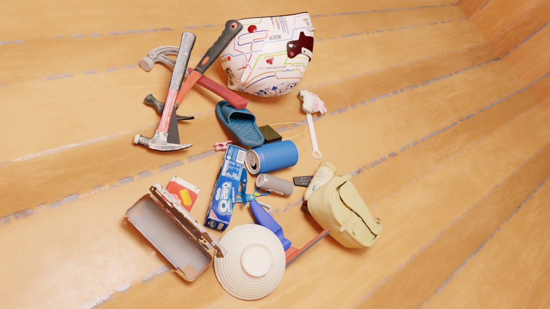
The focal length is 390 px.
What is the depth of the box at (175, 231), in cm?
84.9
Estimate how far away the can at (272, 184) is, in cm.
108.9
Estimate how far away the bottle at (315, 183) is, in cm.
114.7
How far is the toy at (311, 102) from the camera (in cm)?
133.6
